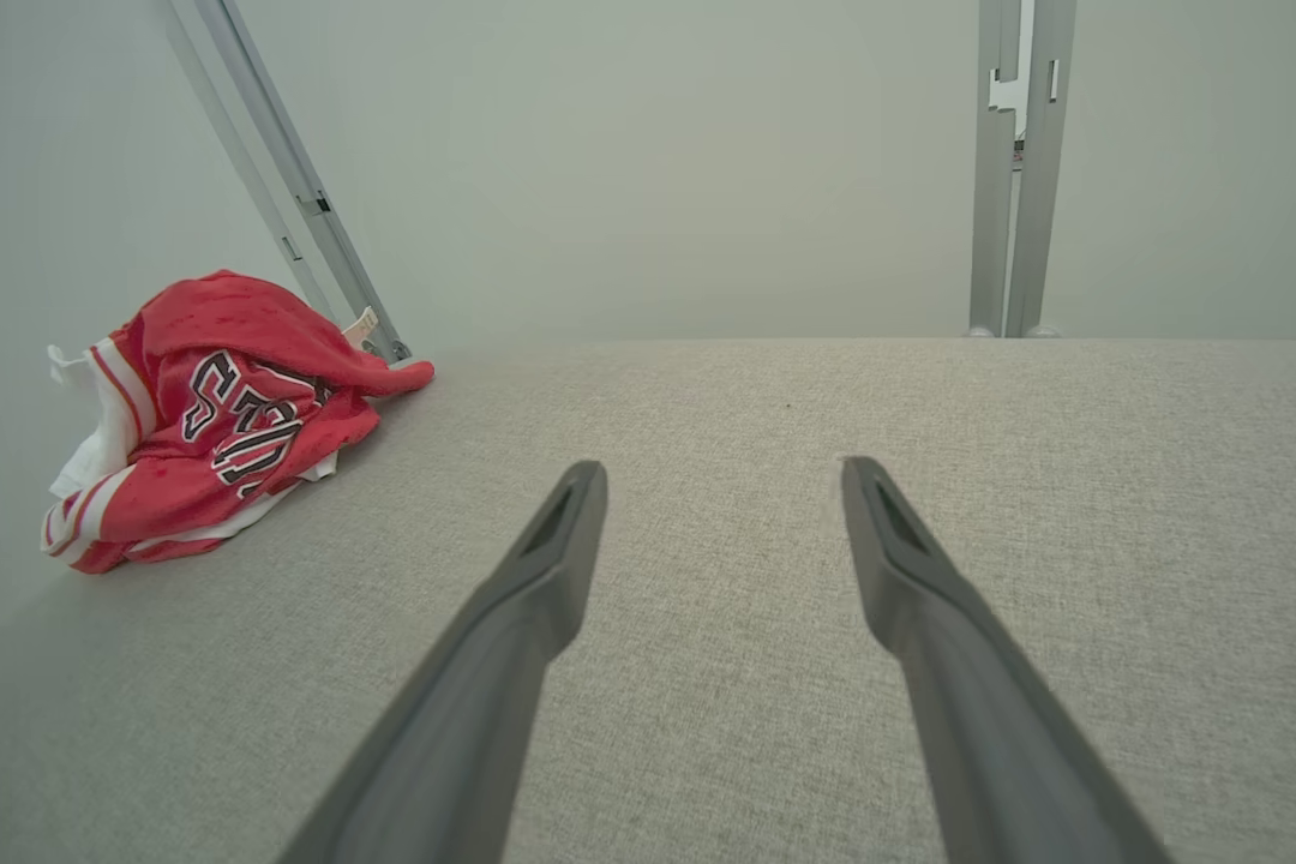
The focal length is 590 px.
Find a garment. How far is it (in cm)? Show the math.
Pixel: (225, 408)
Edge pixels: (155, 297), (265, 513)
Apparent span = √((265 - 155)² + (513 - 297)²) = 242 px
Physical span ≈ 14.5 cm
Distance from the camera = focal length · physical span / apparent span = 590 · 14.5 / 242 = 35.4 cm
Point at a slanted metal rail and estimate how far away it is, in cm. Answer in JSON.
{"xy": [289, 143], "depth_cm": 86.8}
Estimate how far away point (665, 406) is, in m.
0.386
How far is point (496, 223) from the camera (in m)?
0.852
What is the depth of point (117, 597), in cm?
34.9
